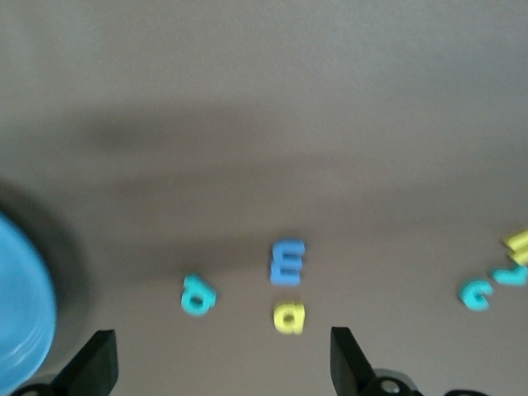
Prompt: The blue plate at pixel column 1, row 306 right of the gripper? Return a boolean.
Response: false

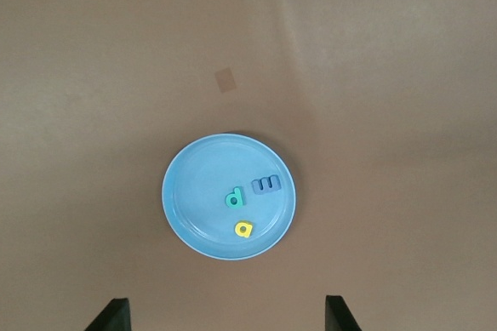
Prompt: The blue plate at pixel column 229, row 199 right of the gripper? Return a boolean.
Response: false

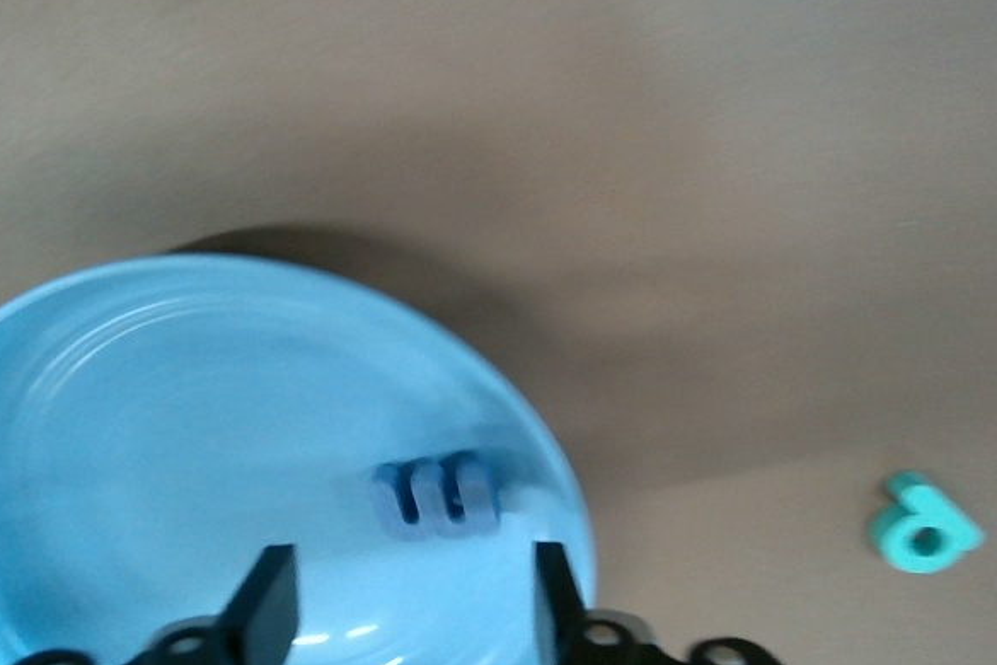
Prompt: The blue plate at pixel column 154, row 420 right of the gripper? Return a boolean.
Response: false

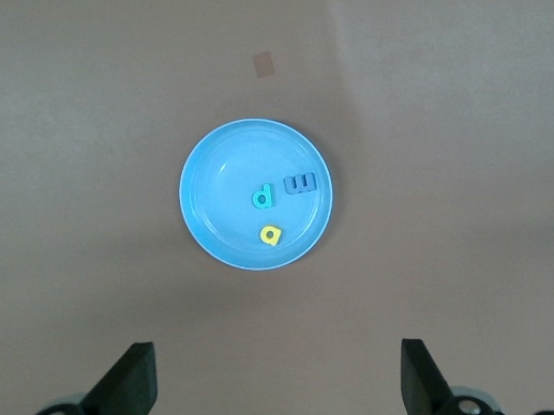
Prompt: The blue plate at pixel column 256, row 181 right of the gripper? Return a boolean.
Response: false

